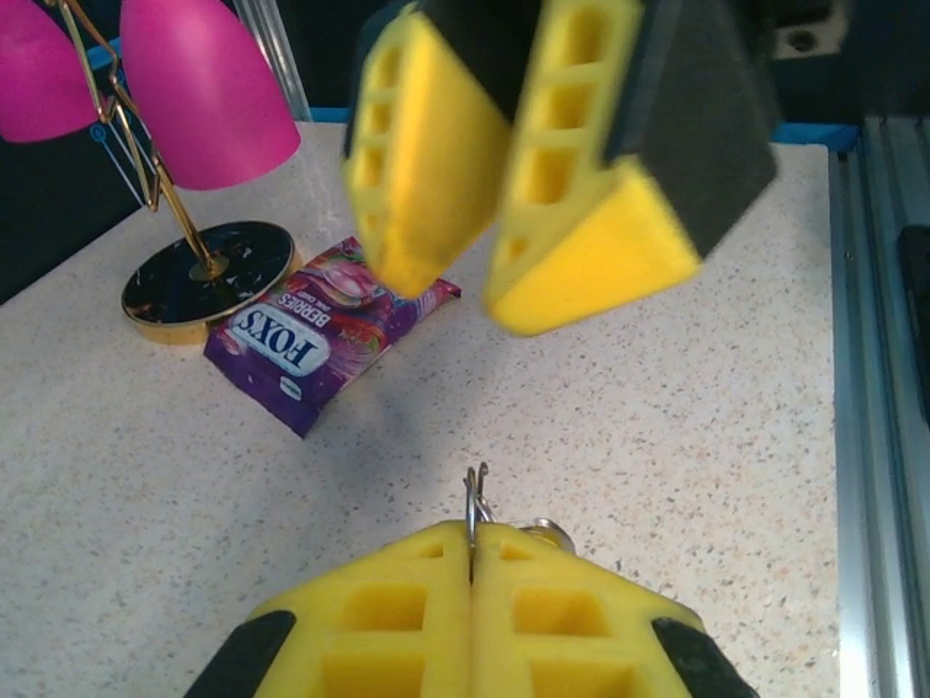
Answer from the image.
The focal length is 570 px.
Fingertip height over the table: 7.7 inches
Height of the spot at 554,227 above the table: 9.1 inches
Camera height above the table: 11.2 inches
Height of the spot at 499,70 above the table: 9.1 inches
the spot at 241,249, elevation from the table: 0.8 inches
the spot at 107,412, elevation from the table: 0.0 inches
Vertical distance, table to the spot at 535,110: 9.6 inches
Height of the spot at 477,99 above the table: 9.0 inches
